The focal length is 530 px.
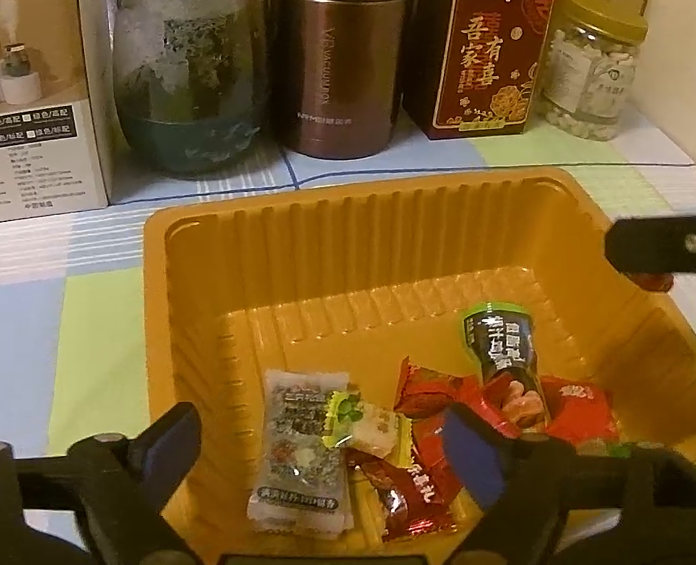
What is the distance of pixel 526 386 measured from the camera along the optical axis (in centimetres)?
26.1

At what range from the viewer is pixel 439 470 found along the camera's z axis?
0.771 feet

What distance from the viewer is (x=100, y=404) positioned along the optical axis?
258 mm

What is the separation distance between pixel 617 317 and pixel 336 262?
0.173 metres

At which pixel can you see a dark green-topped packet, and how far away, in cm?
(499,361), 28.3 cm

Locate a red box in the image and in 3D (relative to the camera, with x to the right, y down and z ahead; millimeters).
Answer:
[490, 53], at (123, -195, 413)

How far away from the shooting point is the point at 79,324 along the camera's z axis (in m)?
0.292

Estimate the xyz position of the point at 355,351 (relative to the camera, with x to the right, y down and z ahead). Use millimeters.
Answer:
(4, 40, 303)

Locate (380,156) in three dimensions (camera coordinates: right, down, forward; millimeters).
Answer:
(28, -107, 443)

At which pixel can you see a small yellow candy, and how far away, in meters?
(369, 427), 0.239 meters

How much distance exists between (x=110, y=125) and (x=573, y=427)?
1.197 ft

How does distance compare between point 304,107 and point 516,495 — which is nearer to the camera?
point 516,495

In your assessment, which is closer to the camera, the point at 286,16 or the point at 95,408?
the point at 95,408

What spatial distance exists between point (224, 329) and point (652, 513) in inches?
10.47

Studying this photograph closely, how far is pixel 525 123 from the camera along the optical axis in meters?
0.485

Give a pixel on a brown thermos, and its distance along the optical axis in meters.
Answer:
(342, 38), 0.364 meters

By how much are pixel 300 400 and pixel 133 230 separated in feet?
0.618

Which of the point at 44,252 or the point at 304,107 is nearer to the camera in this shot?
the point at 44,252

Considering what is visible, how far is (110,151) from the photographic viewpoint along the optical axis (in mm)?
376

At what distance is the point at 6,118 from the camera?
288 mm

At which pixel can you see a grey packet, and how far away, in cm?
(303, 451), 23.2 cm

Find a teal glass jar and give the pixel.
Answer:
(191, 68)

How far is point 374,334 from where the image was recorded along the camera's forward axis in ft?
1.026
